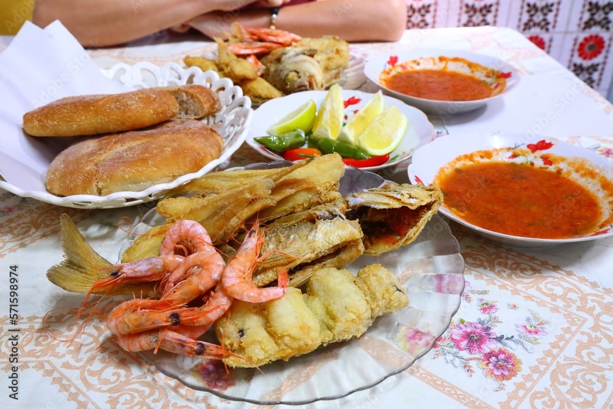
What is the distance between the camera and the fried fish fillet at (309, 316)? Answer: Around 0.414 m.
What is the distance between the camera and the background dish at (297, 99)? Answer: Around 0.723 m.
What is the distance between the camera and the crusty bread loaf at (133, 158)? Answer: Around 0.523 m.
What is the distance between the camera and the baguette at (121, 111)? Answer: Around 0.561 m.
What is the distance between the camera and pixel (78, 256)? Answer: Around 0.446 m.
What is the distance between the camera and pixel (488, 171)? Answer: Around 0.592 m.
